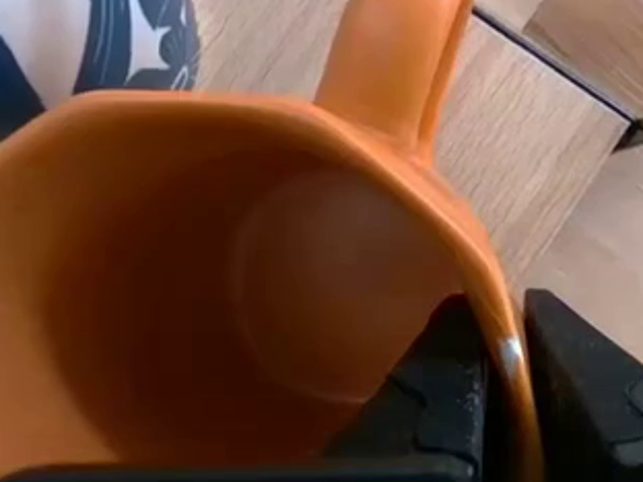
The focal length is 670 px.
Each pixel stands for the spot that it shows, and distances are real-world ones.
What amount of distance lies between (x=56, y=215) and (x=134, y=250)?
20 millimetres

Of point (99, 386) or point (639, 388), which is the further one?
point (99, 386)

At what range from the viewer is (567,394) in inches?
2.75

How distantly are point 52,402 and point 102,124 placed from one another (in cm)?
5.2

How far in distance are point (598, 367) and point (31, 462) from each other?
8.5cm

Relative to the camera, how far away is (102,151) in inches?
3.76

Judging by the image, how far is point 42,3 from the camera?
0.316 feet

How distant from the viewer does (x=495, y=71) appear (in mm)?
179

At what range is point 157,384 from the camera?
132mm

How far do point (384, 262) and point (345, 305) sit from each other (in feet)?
0.04

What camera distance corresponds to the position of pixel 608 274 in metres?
0.22

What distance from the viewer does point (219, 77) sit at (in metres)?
0.19

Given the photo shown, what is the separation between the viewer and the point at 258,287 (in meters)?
0.14

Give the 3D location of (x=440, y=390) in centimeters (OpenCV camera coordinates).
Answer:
(1.3, 1.6, 7.2)

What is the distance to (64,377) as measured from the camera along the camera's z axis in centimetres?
11.9

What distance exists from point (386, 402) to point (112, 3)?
0.274 ft

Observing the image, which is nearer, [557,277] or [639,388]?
[639,388]

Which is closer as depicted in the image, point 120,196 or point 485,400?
point 485,400

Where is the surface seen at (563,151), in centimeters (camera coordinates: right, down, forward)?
(6.7, -2.5, 17.7)

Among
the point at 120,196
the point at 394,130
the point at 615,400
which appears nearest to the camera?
the point at 615,400

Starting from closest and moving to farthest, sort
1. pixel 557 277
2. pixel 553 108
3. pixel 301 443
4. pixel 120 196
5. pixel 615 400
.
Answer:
1. pixel 615 400
2. pixel 120 196
3. pixel 301 443
4. pixel 553 108
5. pixel 557 277

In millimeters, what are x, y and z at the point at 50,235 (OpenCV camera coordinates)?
(-40, -1, 108)

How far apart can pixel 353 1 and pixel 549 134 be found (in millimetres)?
105
